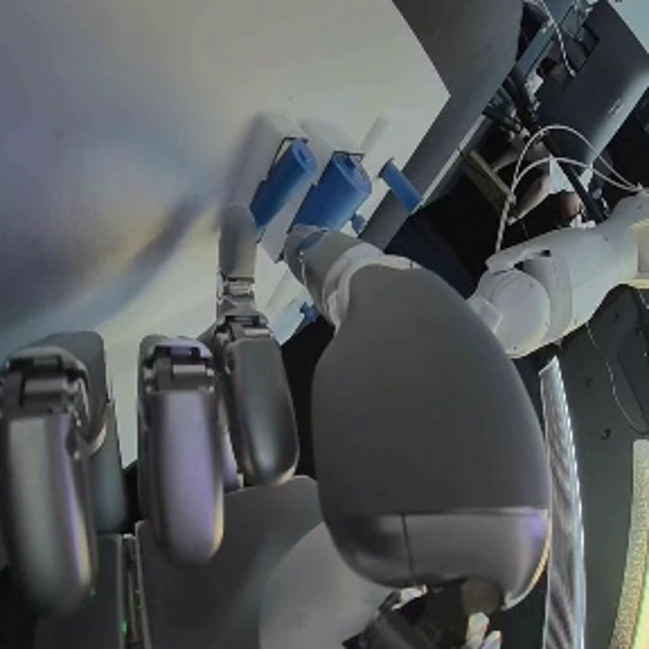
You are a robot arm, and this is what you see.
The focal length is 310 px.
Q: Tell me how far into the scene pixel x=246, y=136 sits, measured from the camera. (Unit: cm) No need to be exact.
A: 11 cm
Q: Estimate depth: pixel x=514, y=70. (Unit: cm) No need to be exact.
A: 55 cm
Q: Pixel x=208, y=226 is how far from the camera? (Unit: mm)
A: 133 mm
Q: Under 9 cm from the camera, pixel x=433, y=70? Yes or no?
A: no
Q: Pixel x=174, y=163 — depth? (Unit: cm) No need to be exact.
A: 9 cm
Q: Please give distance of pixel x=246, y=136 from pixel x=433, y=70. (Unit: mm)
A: 195 mm
